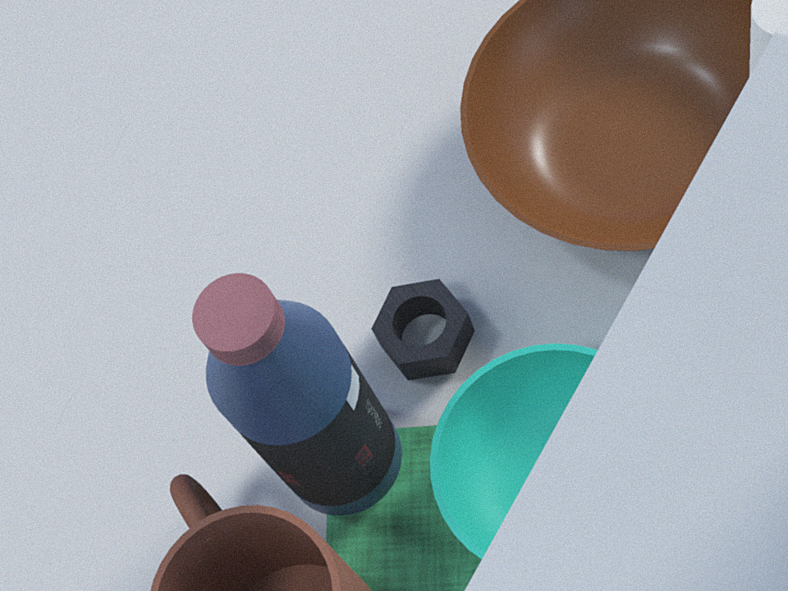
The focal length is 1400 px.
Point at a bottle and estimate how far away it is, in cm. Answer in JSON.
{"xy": [296, 396], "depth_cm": 51.2}
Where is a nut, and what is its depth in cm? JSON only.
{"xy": [413, 307], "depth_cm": 64.3}
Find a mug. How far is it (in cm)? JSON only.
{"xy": [247, 549], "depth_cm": 57.7}
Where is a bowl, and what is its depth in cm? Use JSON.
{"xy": [602, 111], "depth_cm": 67.4}
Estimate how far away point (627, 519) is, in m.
0.296
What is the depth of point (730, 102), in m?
0.657
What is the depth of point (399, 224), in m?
0.676
